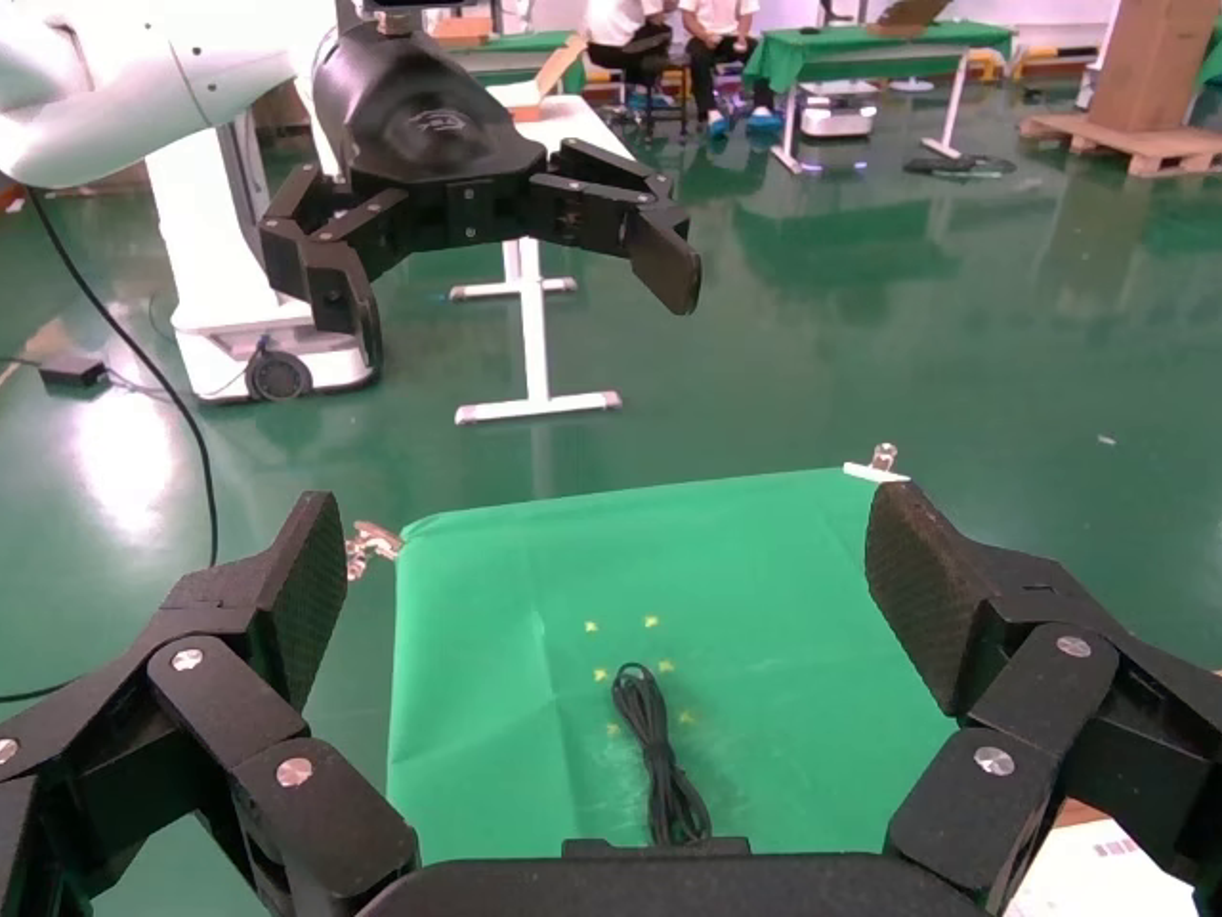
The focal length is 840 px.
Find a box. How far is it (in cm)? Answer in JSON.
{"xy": [1133, 100], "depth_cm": 272.5}
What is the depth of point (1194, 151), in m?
2.460
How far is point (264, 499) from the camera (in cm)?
117.4
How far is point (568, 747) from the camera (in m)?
0.708
